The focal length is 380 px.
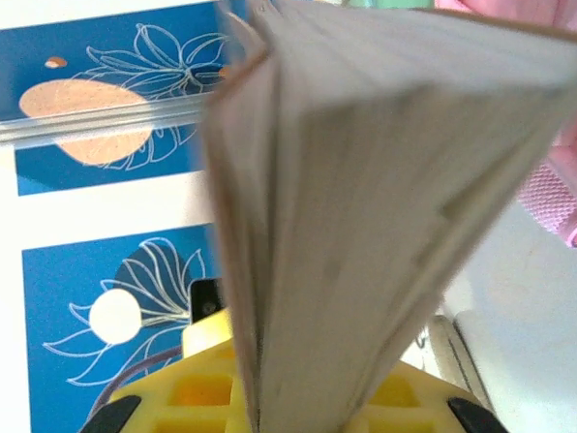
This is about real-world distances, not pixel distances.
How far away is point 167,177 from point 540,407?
2.217ft

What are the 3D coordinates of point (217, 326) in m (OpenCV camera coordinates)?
(-0.031, 0.048, 0.164)

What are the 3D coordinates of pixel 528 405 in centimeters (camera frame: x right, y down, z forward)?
(22.2, 17.5, 34.8)

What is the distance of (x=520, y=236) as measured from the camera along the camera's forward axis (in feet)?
1.077

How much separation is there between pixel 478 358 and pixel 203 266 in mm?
486

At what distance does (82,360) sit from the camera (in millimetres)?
702

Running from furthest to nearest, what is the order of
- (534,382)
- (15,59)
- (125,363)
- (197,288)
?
(125,363)
(15,59)
(534,382)
(197,288)

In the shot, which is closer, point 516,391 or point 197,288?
point 197,288

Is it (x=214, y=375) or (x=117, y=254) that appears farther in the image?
(x=117, y=254)

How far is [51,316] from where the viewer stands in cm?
72.2

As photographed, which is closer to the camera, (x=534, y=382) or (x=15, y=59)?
(x=534, y=382)

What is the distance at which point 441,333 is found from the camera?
0.490 meters

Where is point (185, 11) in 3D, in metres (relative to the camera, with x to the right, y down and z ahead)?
(-0.136, -0.272, 0.501)

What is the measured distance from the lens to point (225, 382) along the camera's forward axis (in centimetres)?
7.5

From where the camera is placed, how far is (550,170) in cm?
21.7

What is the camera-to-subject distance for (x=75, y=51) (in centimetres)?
55.2

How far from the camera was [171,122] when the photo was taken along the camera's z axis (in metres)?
0.751

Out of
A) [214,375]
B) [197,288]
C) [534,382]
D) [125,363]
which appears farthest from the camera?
[125,363]

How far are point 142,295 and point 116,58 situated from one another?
0.415 m

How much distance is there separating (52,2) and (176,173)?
13.93 inches

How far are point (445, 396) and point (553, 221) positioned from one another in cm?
21.9

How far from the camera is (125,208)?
74.7 centimetres

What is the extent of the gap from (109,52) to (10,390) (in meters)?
0.649
